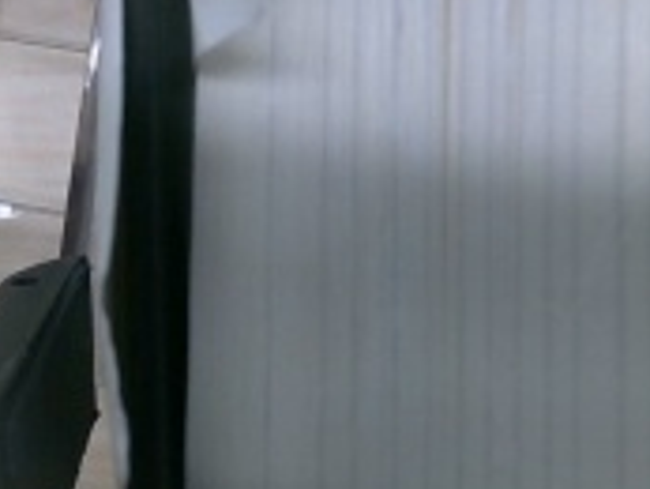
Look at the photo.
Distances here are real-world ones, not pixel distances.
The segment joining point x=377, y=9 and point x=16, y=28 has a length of 230 mm.
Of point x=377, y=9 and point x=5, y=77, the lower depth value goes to point x=377, y=9.
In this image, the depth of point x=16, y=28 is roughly 266 mm.
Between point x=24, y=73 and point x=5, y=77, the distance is 7 mm.
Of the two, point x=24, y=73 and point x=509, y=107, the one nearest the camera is point x=509, y=107.
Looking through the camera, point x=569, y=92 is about 69 mm away.
